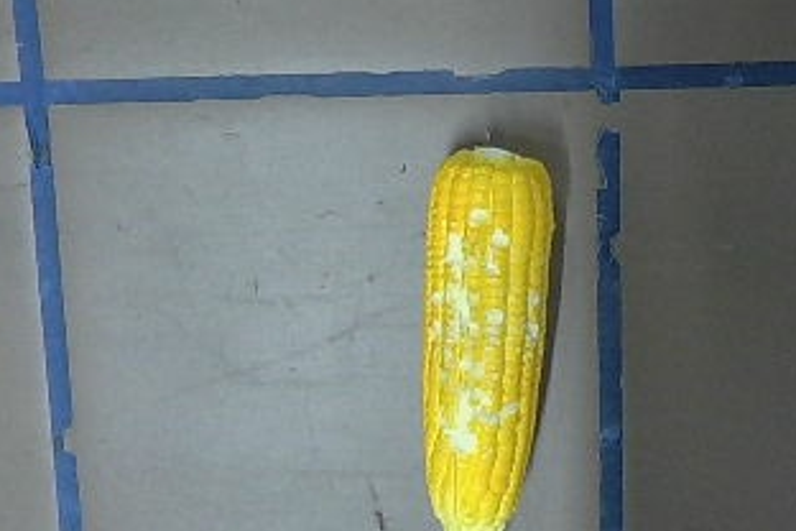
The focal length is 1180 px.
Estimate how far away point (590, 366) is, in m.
0.502
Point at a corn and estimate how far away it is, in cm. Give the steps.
Pixel: (493, 195)
Opposite edges: (423, 360), (543, 369)
Size in the image = sqrt((543 - 423)**2 + (369 - 360)**2) = 120 px
Real size ~ 4.7 cm
Depth = focal length * real size / size in the image = 1180 * 4.7 / 120 = 46.2 cm
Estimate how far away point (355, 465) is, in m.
0.510
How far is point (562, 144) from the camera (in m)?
0.486
